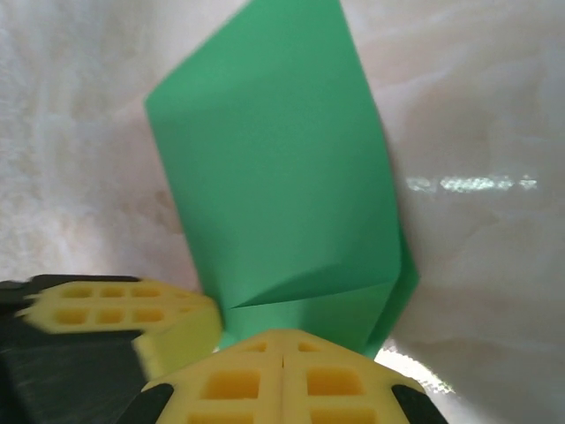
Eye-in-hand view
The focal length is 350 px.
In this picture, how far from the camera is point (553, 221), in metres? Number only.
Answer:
0.070
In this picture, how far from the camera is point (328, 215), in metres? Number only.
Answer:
0.104
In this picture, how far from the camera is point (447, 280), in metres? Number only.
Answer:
0.085
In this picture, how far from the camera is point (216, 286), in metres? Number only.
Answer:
0.142
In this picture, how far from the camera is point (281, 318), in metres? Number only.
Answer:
0.121
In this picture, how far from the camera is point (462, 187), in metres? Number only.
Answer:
0.080
